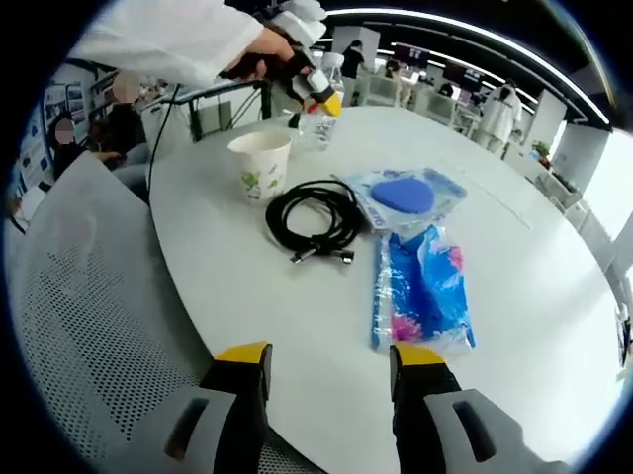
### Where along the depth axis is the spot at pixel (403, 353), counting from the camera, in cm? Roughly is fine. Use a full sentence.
The distance between the lens and the spot at pixel (403, 353) is 9 cm.

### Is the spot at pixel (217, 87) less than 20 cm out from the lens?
No

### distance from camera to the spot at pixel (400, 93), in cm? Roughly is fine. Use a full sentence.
The spot at pixel (400, 93) is at a depth of 216 cm.

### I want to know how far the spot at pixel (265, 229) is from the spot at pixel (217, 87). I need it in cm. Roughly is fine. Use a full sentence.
The Euclidean distance from the spot at pixel (265, 229) to the spot at pixel (217, 87) measures 39 cm.

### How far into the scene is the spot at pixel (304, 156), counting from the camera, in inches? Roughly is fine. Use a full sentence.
The estimated depth of the spot at pixel (304, 156) from the camera is 14 in.

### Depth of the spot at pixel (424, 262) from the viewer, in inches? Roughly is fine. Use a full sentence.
The z-distance from the camera to the spot at pixel (424, 262) is 8 in.

